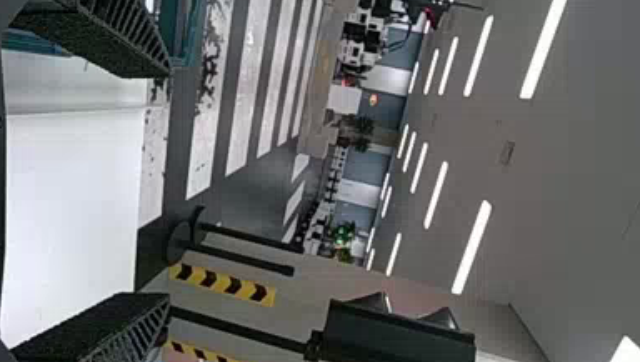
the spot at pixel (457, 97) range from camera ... 267.5 in.
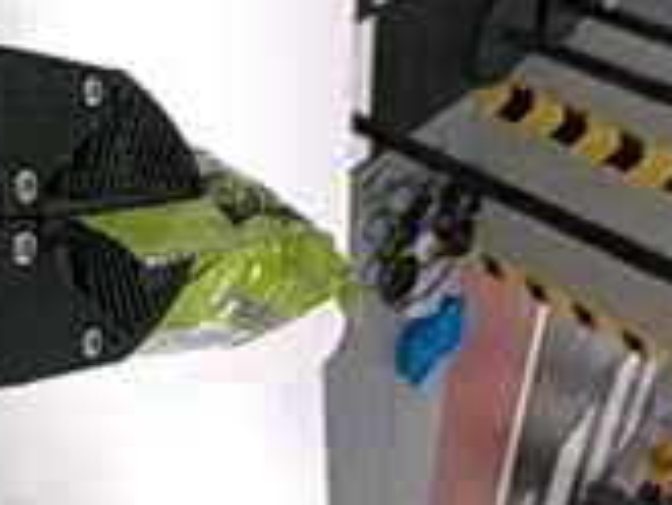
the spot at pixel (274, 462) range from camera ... 42.2 in.
